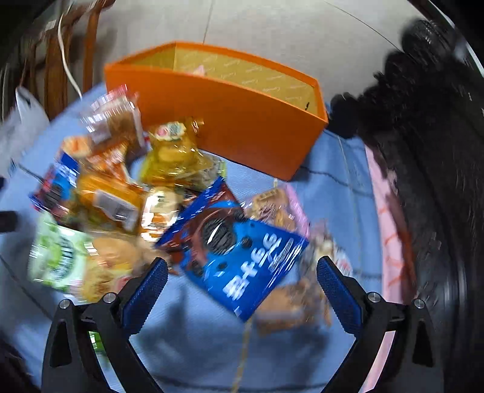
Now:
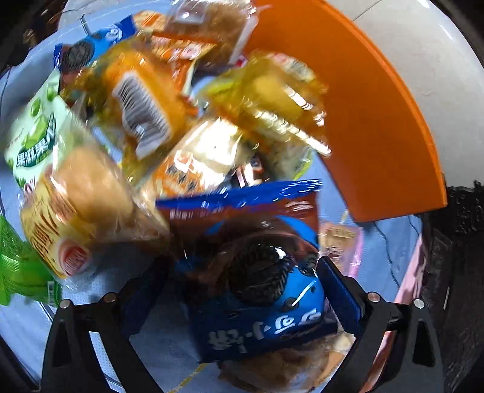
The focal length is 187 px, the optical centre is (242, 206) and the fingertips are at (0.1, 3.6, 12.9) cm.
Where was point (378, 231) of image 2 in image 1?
[316, 173]
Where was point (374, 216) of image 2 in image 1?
[295, 167]
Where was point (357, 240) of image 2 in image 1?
[287, 191]
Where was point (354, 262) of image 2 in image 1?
[293, 205]
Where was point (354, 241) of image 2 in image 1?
[284, 193]
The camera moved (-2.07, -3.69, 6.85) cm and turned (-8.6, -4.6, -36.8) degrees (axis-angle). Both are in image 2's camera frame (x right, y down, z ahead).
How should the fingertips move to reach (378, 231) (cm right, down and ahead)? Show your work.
In image 1: (316, 173)
Lens distortion: too large to triangulate
Estimated depth ~ 20.4 cm
Right of the camera ~ 18.5 cm
Down from the camera ~ 3.4 cm
Offset = (right, down, depth) - fingertips = (18.5, 3.4, 20.4) - (0.1, 3.6, 12.9) = (18.4, -0.2, 7.5) cm
Is that point where the fingertips would close? no
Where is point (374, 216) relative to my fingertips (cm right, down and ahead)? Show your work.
In image 1: (295, 167)
Lens distortion: too large to triangulate
Estimated depth ~ 17.2 cm
Right of the camera ~ 14.9 cm
Down from the camera ~ 1.1 cm
Offset = (right, down, depth) - fingertips = (14.9, 1.1, 17.2) - (0.1, 3.6, 12.9) = (14.8, -2.5, 4.3) cm
Is that point where the fingertips would close? no
